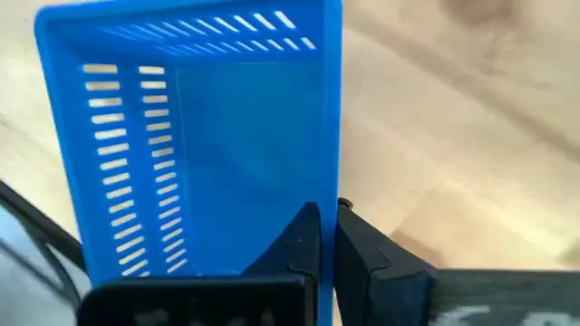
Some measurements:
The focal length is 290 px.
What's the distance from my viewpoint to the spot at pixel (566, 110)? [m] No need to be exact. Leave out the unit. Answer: 0.12
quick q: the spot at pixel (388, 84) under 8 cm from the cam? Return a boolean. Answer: false
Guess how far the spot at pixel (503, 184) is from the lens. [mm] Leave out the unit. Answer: 133
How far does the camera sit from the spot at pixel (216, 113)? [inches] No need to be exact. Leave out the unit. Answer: 6
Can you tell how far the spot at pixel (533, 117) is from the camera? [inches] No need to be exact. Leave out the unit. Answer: 5
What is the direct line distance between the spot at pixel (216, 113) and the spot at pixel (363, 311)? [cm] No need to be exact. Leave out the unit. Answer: 12
